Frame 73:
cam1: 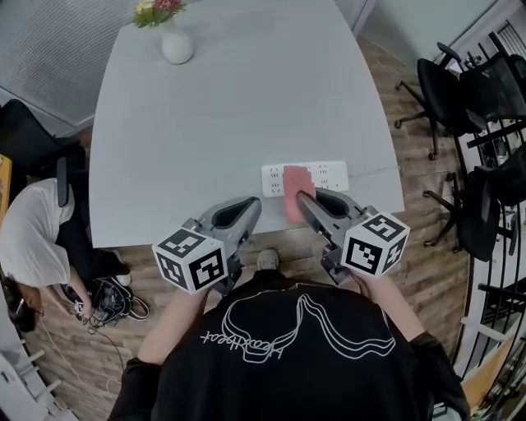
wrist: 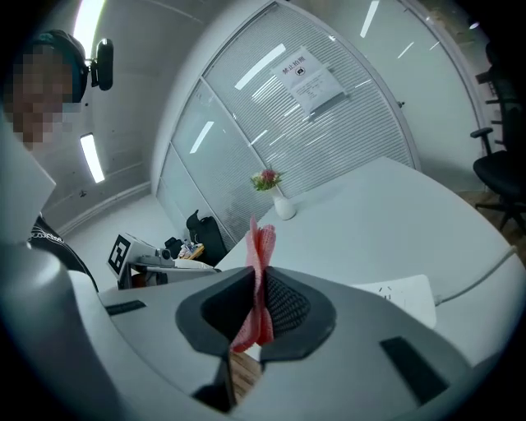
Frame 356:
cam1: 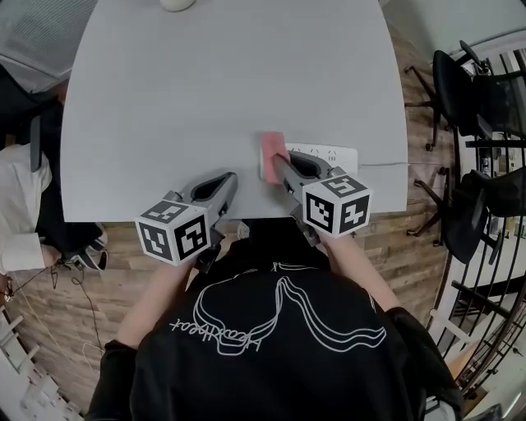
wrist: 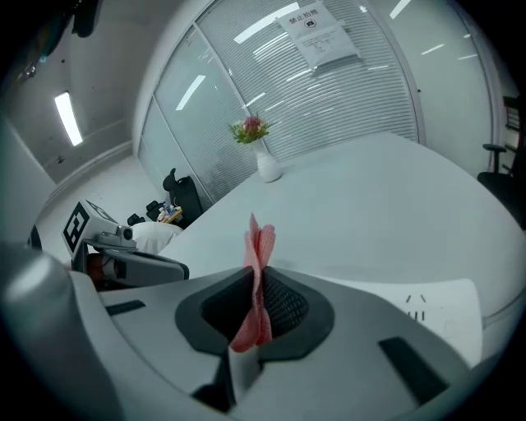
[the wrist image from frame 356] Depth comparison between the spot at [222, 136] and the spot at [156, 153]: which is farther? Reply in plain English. It's the spot at [156, 153].
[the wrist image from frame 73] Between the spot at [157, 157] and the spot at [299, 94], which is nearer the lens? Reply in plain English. I'd say the spot at [299, 94].
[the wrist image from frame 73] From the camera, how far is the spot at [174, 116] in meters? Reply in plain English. 1.388 metres or so.
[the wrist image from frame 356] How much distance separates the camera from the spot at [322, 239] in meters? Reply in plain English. The spot at [322, 239] sits about 0.190 metres away.
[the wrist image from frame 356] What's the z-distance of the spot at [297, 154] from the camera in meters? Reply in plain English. Depth: 0.875 metres.
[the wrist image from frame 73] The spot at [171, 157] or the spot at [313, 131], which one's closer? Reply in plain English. It's the spot at [313, 131].
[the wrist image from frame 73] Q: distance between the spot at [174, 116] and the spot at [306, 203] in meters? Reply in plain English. That's roughly 2.133 metres.
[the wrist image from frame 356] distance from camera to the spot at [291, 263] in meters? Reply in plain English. Roughly 0.181 metres from the viewpoint.
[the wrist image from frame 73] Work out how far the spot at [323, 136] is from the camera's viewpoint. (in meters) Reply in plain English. About 0.800 metres from the camera.
